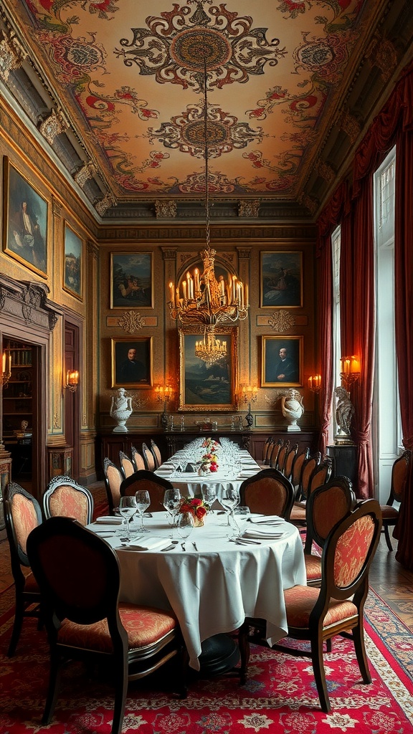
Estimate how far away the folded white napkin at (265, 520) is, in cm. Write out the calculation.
Edge pixels: (247, 518), (284, 521)
Real span: about 24.7 cm
Apparent span = sqrt((284 - 247)^2 + (521 - 518)^2) = 37 px
Focal length: about 600 px
Depth = focal length * real span / apparent span = 600 * 24.7 / 37 = 400.5 cm
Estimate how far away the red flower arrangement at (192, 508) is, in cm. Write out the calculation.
Edge pixels: (180, 501), (207, 514)
Real span: about 18.6 cm
Apparent span = sqrt((207 - 180)^2 + (514 - 501)^2) = 30 px
Depth = focal length * real span / apparent span = 600 * 18.6 / 30 = 372.0 cm
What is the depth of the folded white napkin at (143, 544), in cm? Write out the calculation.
Edge pixels: (121, 545), (171, 542)
Real span: about 28.7 cm
Apparent span = sqrt((171 - 121)^2 + (545 - 542)^2) = 50 px
Depth = focal length * real span / apparent span = 600 * 28.7 / 50 = 344.4 cm
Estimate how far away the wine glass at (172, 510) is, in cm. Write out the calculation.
Edge pixels: (176, 488), (173, 535)
Real span: about 29.1 cm
Apparent span = sqrt((176 - 173)^2 + (535 - 488)^2) = 47 px
Depth = focal length * real span / apparent span = 600 * 29.1 / 47 = 371.5 cm
